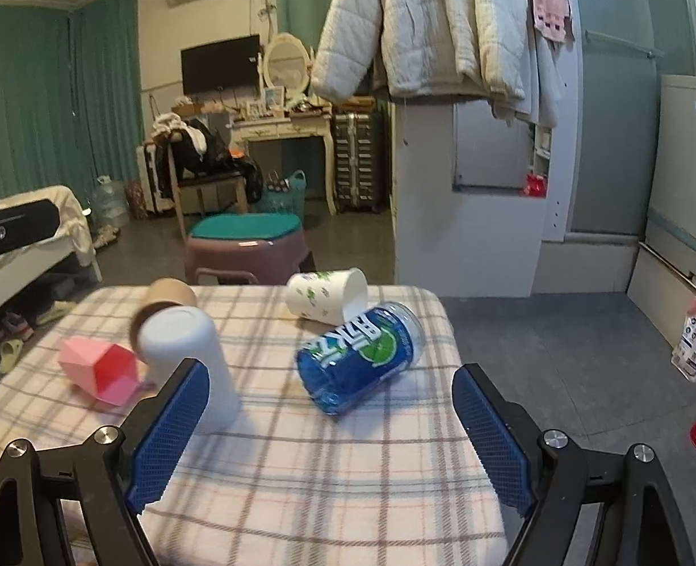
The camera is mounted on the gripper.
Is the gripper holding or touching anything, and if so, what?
The gripper isn't holding anything; its jaws are open and empty.
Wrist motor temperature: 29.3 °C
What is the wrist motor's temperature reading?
29.3 °C
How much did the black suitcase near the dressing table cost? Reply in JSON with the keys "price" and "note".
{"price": null, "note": "The price can't be told from the photo."}
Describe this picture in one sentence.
A gripper faces a table with a plaid cloth holding several cups and a blue container on its side, in a room with a stool, a dressing table and hanging jackets.
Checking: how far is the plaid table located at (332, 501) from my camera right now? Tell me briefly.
Approximately 22.3 cm.
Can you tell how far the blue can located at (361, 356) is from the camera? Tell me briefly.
That's 28.8 cm.
